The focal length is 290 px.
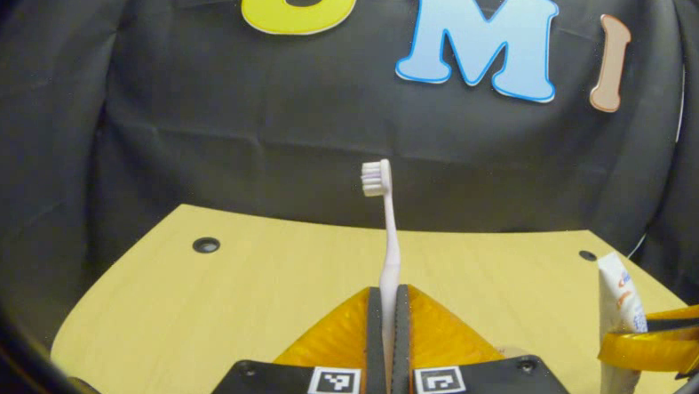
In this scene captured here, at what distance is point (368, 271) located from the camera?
48.4cm

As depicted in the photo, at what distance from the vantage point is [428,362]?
80 mm

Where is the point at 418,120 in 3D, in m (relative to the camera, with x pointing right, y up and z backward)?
(0.151, 0.190, -0.589)

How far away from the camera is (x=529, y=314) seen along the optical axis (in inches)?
14.32

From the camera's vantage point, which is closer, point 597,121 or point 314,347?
point 314,347

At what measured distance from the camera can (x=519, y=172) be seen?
2.072ft

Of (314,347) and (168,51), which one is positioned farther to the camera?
(168,51)

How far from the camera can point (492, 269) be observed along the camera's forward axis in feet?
1.623

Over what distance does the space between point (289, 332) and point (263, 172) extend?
0.429 meters

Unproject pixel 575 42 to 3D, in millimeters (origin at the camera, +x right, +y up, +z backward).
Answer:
(589, 453, -461)

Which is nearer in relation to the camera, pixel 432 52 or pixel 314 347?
pixel 314 347

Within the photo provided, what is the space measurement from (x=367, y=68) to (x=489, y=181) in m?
0.426

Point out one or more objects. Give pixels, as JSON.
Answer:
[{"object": "toothbrush", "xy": [390, 269]}]

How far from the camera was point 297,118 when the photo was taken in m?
0.596

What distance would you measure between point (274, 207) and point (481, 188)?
51.7cm

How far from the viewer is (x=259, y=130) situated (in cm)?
60.8

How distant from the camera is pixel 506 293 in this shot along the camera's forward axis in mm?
419

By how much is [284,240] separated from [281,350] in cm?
28.0
